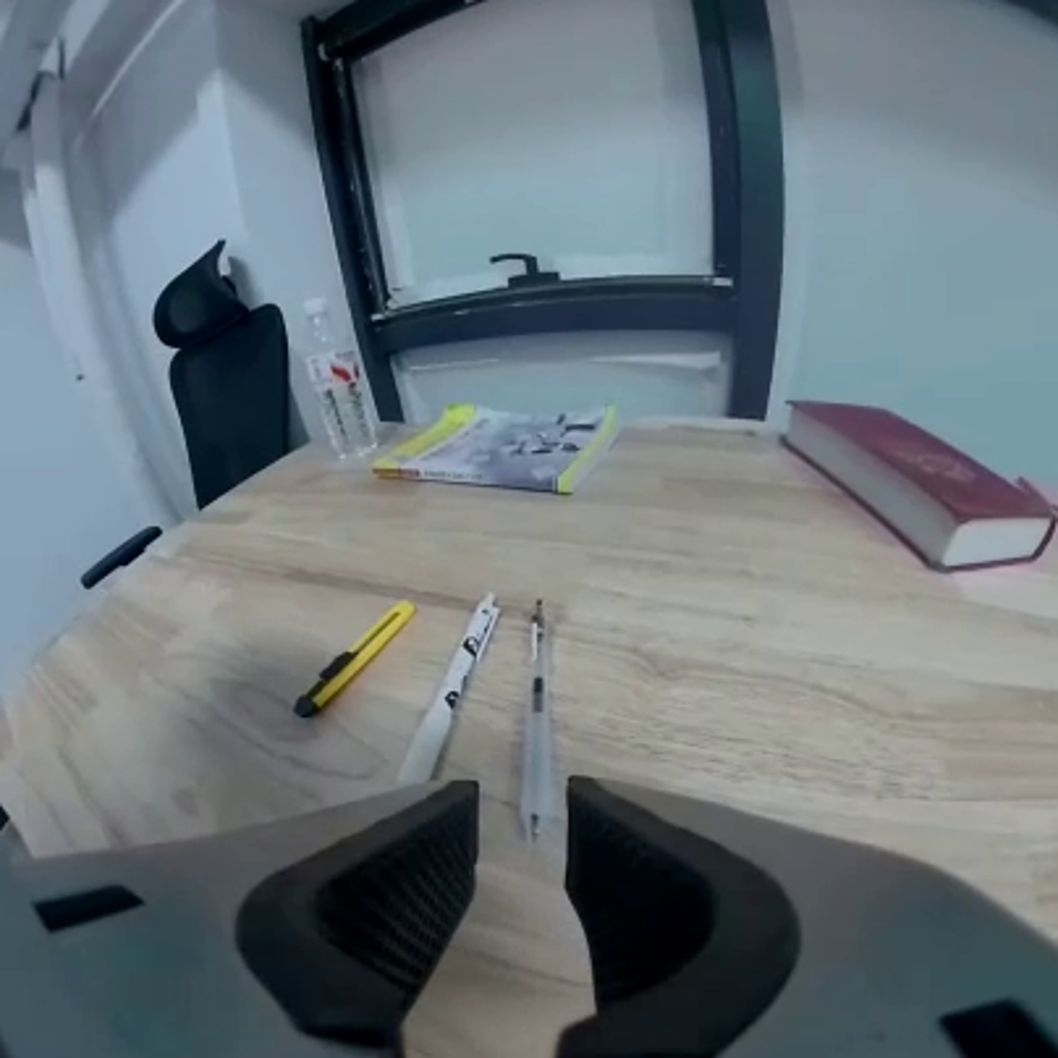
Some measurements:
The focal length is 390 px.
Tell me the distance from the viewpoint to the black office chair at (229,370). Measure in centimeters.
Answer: 67.9
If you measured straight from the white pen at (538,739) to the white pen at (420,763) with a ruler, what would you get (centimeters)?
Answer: 5.8
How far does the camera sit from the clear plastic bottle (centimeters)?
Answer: 46.7
